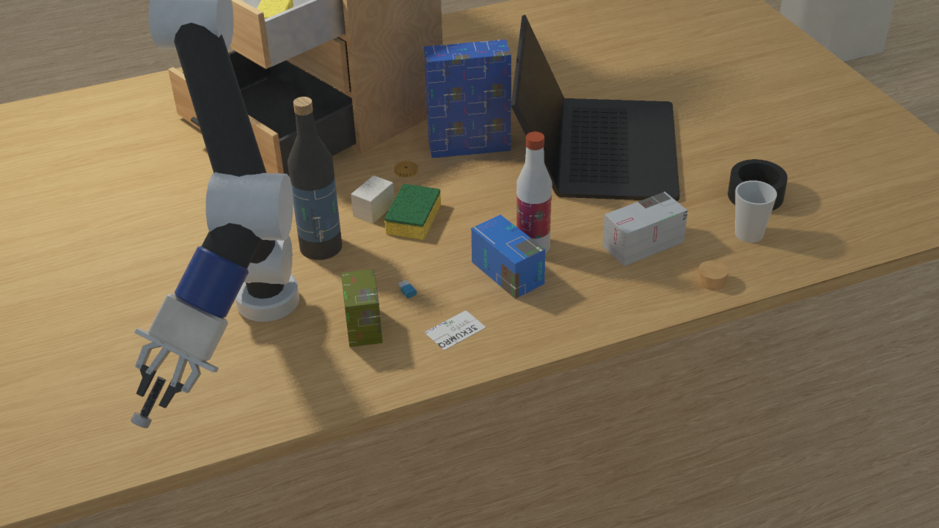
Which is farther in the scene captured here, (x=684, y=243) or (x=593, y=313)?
(x=684, y=243)

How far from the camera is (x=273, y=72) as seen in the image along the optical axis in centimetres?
253.1

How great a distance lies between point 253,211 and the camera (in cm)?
139.0

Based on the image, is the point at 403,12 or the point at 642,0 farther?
the point at 642,0

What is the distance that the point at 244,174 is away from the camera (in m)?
1.413

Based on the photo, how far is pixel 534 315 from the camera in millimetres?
1946

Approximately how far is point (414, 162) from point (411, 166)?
0.015m

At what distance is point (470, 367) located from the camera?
73.01 inches

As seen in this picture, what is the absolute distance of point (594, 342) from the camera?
6.216 ft

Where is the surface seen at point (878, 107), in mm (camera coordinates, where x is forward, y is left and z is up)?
(2422, -842, 323)

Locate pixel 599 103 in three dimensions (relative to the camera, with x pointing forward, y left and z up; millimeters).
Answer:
(2431, -269, 331)

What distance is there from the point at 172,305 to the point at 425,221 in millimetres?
761

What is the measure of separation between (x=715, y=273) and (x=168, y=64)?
9.026 feet

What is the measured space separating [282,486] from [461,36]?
3.628ft

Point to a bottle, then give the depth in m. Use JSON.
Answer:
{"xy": [313, 188], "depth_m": 1.974}

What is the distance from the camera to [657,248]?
6.760 feet

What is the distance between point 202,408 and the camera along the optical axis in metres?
1.798

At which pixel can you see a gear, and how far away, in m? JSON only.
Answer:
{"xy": [406, 169], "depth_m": 2.269}

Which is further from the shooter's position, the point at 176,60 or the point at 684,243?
the point at 176,60
